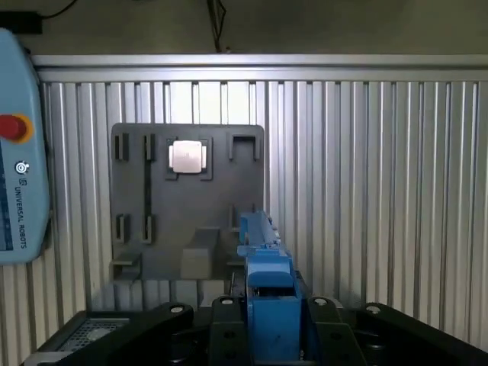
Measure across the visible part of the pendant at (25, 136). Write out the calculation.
Actual size ~ 27.4 cm
Edge pixels: (25, 49), (25, 263)
Size in the image = 263 - 49 = 214 px
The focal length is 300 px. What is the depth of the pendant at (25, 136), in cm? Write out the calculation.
Depth = focal length * actual size / size in the image = 300 * 27.4 / 214 = 38.4 cm
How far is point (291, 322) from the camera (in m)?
0.113
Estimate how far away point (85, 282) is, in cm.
41.9
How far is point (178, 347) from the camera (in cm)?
10.0
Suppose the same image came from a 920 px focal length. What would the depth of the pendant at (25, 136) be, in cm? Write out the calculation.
Depth = focal length * actual size / size in the image = 920 * 27.4 / 214 = 117.8 cm
